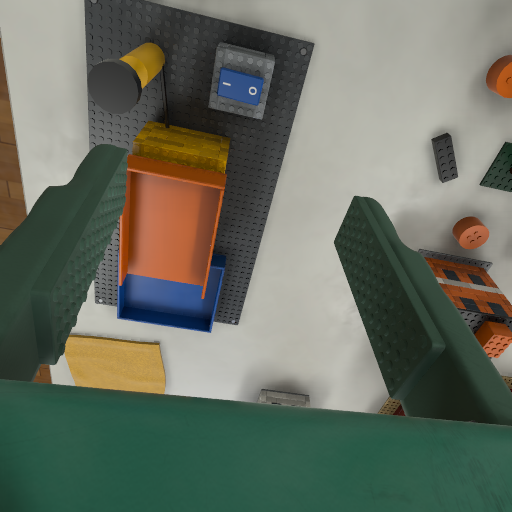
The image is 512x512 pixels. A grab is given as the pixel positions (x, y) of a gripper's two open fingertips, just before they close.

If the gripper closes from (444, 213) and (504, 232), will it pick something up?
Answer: Yes

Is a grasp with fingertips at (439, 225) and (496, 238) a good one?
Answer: Yes

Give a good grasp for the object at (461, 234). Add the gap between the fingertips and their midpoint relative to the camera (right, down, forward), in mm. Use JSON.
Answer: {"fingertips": [[442, 225], [495, 236]], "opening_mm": 66, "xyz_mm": [241, -28, 441]}

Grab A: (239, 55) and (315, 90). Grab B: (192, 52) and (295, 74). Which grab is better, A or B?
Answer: B

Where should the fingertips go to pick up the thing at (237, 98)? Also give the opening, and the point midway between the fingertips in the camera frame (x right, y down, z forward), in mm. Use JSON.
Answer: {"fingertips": [[201, 70], [280, 89]], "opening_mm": 70, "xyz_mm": [-13, -154, 340]}

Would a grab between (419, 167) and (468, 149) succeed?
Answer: Yes

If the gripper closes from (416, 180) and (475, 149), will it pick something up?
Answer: Yes

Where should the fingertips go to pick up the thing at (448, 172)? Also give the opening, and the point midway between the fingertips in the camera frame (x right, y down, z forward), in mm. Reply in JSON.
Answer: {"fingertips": [[424, 165], [463, 150]], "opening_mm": 39, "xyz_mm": [190, -99, 393]}

